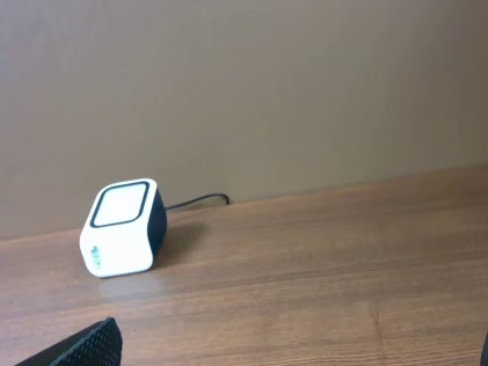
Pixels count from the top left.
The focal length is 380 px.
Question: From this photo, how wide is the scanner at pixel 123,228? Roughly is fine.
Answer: 0.11 m

